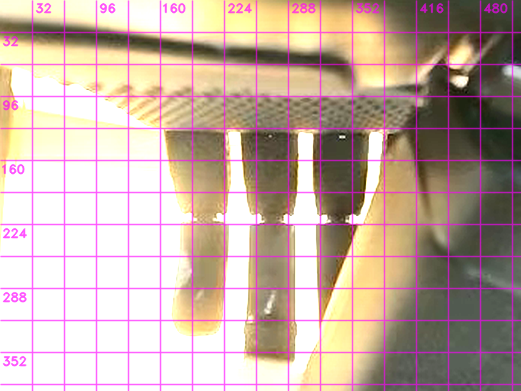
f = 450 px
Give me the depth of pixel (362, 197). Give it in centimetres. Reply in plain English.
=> Pixel (362, 197) is at a depth of 12.8 cm.
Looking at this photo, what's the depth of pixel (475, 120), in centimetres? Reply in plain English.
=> The camera sees pixel (475, 120) at a depth of 5.1 cm.
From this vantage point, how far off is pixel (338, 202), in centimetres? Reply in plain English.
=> From the look of it, pixel (338, 202) is 13.1 cm from the camera.
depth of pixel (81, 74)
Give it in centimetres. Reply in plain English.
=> Pixel (81, 74) has a depth from the camera of 6.8 cm.
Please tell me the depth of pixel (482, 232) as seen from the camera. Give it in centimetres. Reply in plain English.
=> The camera is separated from pixel (482, 232) by 4.9 cm.
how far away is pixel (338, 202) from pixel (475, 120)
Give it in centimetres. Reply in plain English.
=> The estimated distance from pixel (338, 202) to pixel (475, 120) is 8.0 cm.
